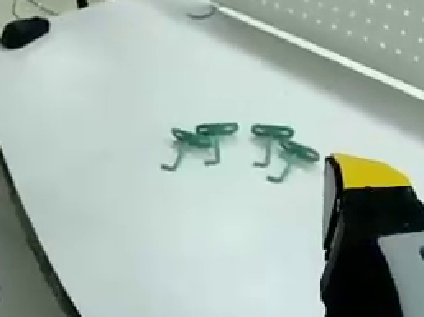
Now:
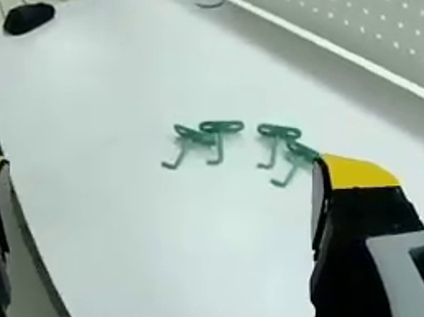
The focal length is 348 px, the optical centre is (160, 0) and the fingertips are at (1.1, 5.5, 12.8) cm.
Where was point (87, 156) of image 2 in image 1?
[88, 164]
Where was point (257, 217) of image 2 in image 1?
[253, 217]
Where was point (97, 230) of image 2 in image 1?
[101, 234]
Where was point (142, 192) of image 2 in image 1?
[142, 195]
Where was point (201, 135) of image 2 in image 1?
[197, 138]
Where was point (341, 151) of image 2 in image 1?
[350, 151]
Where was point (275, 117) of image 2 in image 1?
[268, 118]
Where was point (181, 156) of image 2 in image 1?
[179, 159]
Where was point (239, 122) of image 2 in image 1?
[233, 124]
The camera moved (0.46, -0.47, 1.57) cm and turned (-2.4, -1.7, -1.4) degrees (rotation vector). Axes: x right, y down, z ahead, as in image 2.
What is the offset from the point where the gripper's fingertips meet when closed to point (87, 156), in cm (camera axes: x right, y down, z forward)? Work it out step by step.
Match in image 1: (88, 164)
Lens distortion: too large to triangulate
Depth by eye ~ 31.1 cm
Right of the camera ~ -7.1 cm
Down from the camera ~ 15.3 cm
From the fingertips = (right, down, depth) - fingertips = (-7.1, 15.3, 31.1) - (1.1, 5.5, 12.8) = (-8.2, 9.8, 18.3) cm
Between the fingers? no
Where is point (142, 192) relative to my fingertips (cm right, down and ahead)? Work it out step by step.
Match in image 1: (142, 195)
Lens distortion: noticeable, but triangulation still works here
Corrected for the turn = (142, 195) rotated by (2.4, 1.7, 1.4) degrees = (148, 176)
Shift in y = 176 - 192 = -16 px
Pixels from centre = 176 - 0 = 176 px
Depth = (focal length * move down - pixels from centre * move ahead) / shift = (348 * (-0.47) - 176 * 1.57) / (-16) = (-163.56 - 276.32) / (-16) = -439.88 / (-16) = 27.5 cm
Right of the camera ~ -1.6 cm
Down from the camera ~ 17.1 cm
From the fingertips = (right, down, depth) - fingertips = (-1.6, 17.1, 27.5) - (1.1, 5.5, 12.8) = (-2.7, 11.6, 14.7) cm
Between the fingers? no
